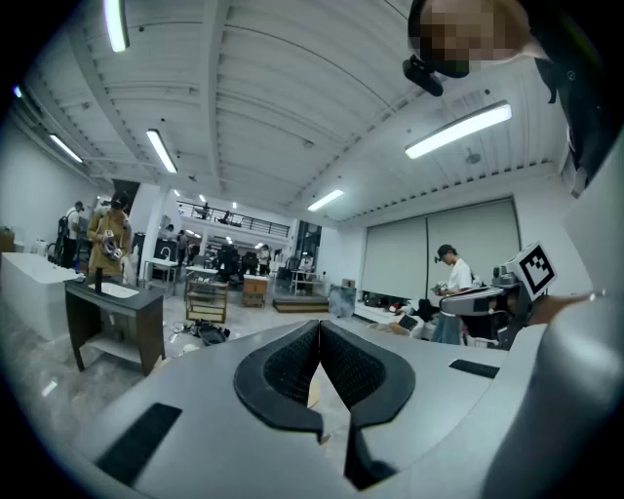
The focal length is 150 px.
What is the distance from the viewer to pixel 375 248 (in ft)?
12.570

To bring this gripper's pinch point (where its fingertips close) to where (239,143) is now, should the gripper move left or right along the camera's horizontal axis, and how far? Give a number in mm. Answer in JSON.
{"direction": "left", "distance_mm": 1190}

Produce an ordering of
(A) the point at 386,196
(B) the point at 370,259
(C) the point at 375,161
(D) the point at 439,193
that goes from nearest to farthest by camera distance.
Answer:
(C) the point at 375,161 < (D) the point at 439,193 < (A) the point at 386,196 < (B) the point at 370,259

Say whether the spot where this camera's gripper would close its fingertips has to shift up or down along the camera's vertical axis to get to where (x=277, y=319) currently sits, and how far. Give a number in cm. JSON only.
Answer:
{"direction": "down", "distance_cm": 145.5}

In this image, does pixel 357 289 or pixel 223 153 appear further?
pixel 357 289

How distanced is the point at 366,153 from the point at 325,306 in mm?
3849

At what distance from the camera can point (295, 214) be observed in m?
4.320

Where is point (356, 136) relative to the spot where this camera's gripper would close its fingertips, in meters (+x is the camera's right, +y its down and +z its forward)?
(0.529, -1.513, 1.514)

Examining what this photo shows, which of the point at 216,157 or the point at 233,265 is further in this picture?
the point at 233,265

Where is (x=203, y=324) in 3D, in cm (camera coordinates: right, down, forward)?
(-164.8, 111.9, 172.5)

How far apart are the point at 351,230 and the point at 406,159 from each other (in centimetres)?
283.3

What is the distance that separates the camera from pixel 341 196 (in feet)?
10.709

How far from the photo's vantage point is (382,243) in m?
3.659

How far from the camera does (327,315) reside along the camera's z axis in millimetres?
3680

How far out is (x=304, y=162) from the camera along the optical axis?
7.480 feet

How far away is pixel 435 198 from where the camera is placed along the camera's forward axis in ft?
7.797

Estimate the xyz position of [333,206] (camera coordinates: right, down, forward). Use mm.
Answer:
(497, -1126, 3827)

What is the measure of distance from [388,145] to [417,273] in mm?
2529

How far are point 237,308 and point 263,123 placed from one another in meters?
3.582

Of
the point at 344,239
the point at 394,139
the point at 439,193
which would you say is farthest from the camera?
the point at 344,239

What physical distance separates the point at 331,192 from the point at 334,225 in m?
2.500

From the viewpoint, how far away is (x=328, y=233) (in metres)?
5.544

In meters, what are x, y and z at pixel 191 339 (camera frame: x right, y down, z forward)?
(-1.595, 1.183, 1.387)

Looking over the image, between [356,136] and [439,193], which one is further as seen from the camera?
[439,193]

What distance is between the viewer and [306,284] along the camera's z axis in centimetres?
507.0

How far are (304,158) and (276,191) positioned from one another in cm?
146.1

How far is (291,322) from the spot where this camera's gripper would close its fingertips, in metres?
3.183
